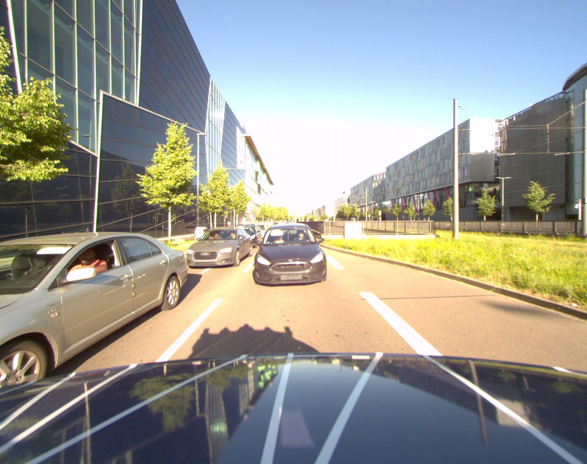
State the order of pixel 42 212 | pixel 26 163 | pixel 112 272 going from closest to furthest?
pixel 112 272 < pixel 26 163 < pixel 42 212

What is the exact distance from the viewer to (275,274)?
5.80 m

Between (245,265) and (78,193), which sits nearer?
(245,265)

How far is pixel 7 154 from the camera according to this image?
20.9ft

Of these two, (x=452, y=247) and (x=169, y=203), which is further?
(x=169, y=203)

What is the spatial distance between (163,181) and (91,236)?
5.26 m

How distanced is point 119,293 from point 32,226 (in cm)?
1278

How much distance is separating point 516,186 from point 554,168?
31.0 ft

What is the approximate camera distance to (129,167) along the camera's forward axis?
18765mm

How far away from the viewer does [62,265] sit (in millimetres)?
2876

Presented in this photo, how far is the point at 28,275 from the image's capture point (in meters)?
3.50

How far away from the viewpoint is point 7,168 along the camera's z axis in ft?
22.0

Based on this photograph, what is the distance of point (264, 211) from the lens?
6853cm

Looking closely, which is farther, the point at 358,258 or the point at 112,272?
the point at 358,258

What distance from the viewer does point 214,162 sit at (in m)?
39.3

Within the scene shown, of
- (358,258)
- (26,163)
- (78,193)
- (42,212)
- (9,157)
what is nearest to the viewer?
(9,157)

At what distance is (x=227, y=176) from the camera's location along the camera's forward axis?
25.5 metres

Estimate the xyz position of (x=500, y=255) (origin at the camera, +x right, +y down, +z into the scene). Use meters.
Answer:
(7.43, 0.83, 9.50)

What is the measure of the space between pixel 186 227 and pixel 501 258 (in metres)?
27.6

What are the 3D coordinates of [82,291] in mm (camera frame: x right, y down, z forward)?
(-2180, 606, 2716)

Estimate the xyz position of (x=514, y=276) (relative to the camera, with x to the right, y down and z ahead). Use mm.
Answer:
(5676, 1125, 6828)

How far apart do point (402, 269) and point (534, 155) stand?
204 feet

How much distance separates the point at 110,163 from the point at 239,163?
41146mm
